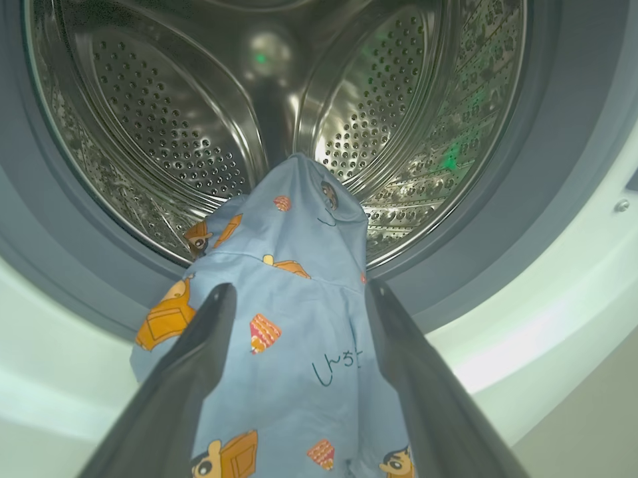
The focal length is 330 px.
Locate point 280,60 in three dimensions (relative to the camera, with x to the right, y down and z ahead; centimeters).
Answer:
(-4.7, -22.1, 39.5)

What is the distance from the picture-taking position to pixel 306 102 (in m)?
0.436

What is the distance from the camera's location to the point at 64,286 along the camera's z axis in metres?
0.158

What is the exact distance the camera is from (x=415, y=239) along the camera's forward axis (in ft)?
0.932

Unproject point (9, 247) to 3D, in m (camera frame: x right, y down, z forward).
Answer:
(-0.141, 0.004, 0.140)

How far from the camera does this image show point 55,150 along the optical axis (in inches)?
6.83

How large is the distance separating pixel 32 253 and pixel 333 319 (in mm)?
162

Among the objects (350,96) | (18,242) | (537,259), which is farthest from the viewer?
(350,96)

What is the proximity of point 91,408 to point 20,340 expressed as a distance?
64 mm

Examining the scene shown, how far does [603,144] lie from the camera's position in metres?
0.169

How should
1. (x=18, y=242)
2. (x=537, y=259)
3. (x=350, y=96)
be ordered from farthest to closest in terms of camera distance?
(x=350, y=96)
(x=537, y=259)
(x=18, y=242)

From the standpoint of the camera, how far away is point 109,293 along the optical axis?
0.169m

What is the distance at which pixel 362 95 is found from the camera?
0.451m

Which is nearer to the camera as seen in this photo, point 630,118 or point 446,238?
point 630,118

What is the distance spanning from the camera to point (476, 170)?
0.840ft

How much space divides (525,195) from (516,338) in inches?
4.16

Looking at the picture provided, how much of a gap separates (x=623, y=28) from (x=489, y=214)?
4.87 inches

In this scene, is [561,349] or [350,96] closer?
[561,349]

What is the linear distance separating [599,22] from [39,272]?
295 millimetres

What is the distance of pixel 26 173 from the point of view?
141 mm

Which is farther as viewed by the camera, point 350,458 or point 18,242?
point 350,458

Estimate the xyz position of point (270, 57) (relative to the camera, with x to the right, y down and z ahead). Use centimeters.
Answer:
(-6.0, -22.3, 39.0)

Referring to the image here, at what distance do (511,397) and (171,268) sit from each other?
11.53 inches
